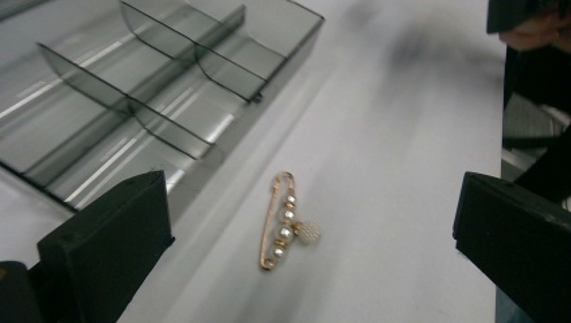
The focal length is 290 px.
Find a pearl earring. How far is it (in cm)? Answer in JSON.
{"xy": [292, 229], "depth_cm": 15.8}
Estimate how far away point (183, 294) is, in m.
0.13
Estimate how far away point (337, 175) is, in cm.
18.6
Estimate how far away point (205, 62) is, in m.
0.21
